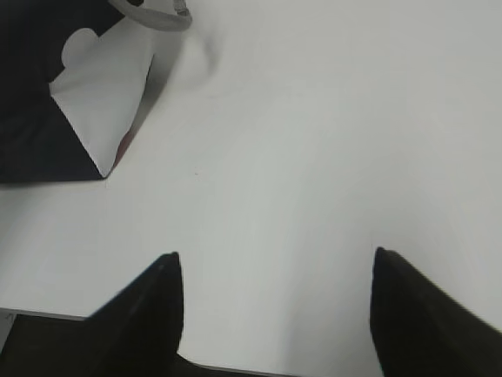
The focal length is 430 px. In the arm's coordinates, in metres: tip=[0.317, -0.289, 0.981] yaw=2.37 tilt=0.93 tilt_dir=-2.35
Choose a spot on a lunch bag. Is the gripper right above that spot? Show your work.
Lunch bag: at (52, 104)
Spot straight below the gripper: (269, 372)
Gap right in the picture ≈ -0.180 m
Gap up in the picture ≈ 0.206 m
Picture right, in the arm's axes = (cos(yaw), sin(yaw)) = (cos(2.37), sin(2.37)) = (-0.717, 0.697)
Picture up, in the arm's axes = (-sin(yaw), cos(yaw)) = (-0.697, -0.717)
Move = gap right * picture right + gap up * picture up = -0.180 * (-0.717, 0.697) + 0.206 * (-0.697, -0.717) = (-0.015, -0.273) m
Target = tip + move = (0.317, -0.289) + (-0.015, -0.273) = (0.302, -0.562) m
Length of the move = sqrt((-0.015)^2 + (-0.273)^2) = 0.273 m
Lined up (within 0.02 m)? 0.273 >= 0.02, so no
